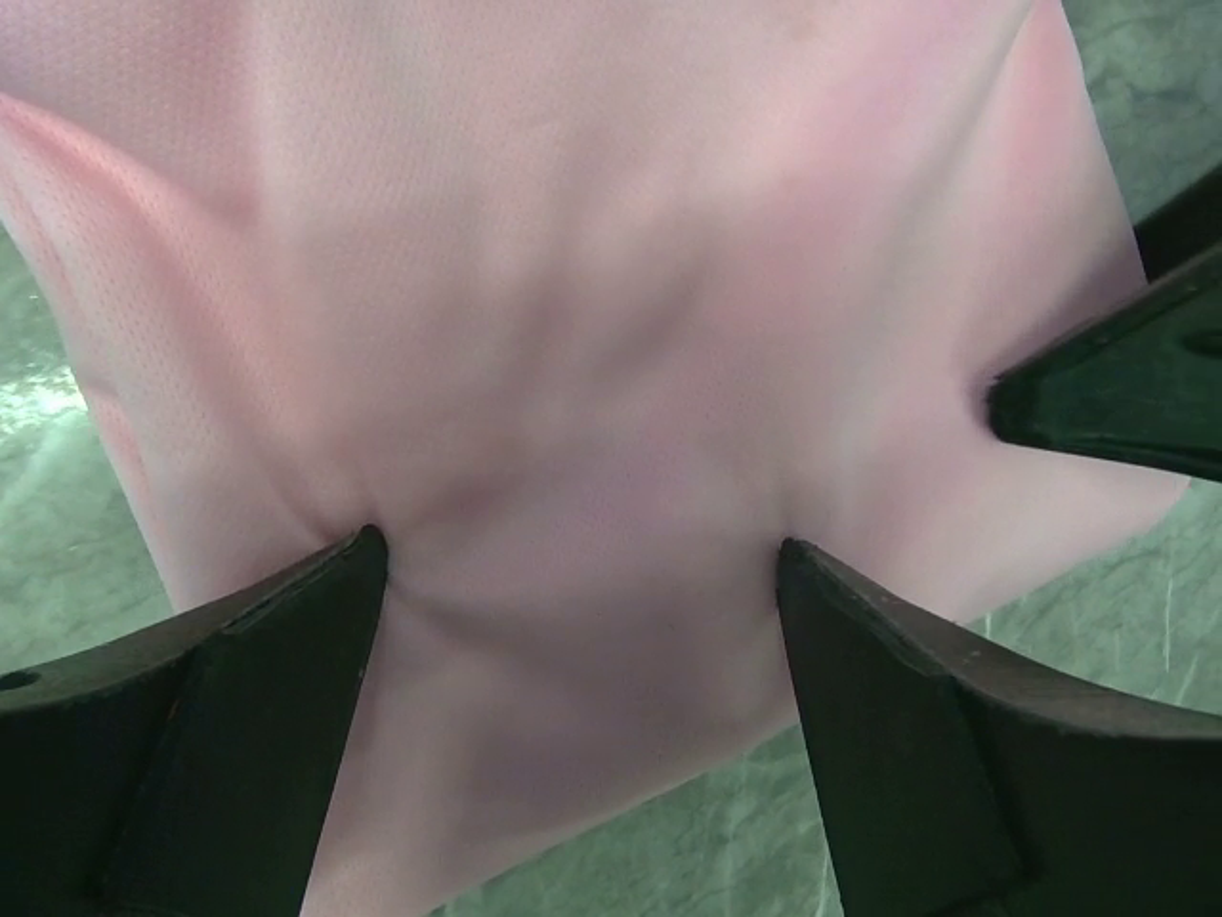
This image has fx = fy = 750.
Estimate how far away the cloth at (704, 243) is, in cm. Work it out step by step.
Physical span: about 22.5 cm
Opposite edges: (129, 494), (1081, 79)
Apparent span = sqrt((1081 - 129)^2 + (494 - 79)^2) = 1039 px
Depth = focal length * physical span / apparent span = 750 * 22.5 / 1039 = 16.2 cm
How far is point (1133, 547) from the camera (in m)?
0.232
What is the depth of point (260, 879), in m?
0.099
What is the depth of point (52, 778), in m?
0.063
